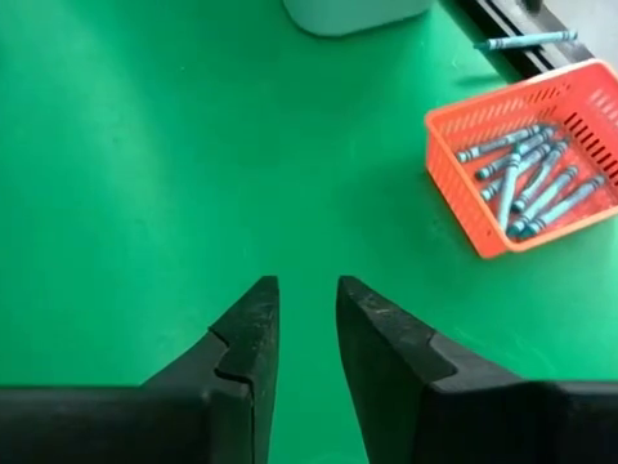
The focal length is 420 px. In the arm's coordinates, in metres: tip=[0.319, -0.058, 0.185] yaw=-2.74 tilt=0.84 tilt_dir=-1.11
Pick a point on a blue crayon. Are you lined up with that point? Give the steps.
Blue crayon: at (586, 188)
Where the gripper would land if lowered straight down: (310, 389)
Error right in the image: about 0.215 m
Error up in the image: about 0.140 m
Image right, in the arm's axes = (cos(yaw), sin(yaw)) = (cos(-2.74), sin(-2.74)) = (-0.920, -0.391)
Image up, in the arm's axes = (-sin(yaw), cos(yaw)) = (0.391, -0.920)
Move = error right * image right + error up * image up = 0.215 * (-0.920, -0.391) + 0.140 * (0.391, -0.920) = (-0.143, -0.213) m
Target = tip + move = (0.319, -0.058) + (-0.143, -0.213) = (0.176, -0.271) m
Length of the move = sqrt((-0.143)^2 + (-0.213)^2) = 0.257 m
Lined up (within 0.02 m)? 0.257 >= 0.02, so no
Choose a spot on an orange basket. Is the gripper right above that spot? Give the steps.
Orange basket: at (578, 97)
Where the gripper would land if lowered straight down: (310, 389)
Error right in the image: about 0.219 m
Error up in the image: about 0.211 m
Image right, in the arm's axes = (cos(yaw), sin(yaw)) = (cos(-2.74), sin(-2.74)) = (-0.920, -0.391)
Image up, in the arm's axes = (-sin(yaw), cos(yaw)) = (0.391, -0.920)
Move = error right * image right + error up * image up = 0.219 * (-0.920, -0.391) + 0.211 * (0.391, -0.920) = (-0.119, -0.280) m
Target = tip + move = (0.319, -0.058) + (-0.119, -0.280) = (0.200, -0.338) m
Length of the move = sqrt((-0.119)^2 + (-0.280)^2) = 0.304 m
Lined up (within 0.02 m)? 0.304 >= 0.02, so no
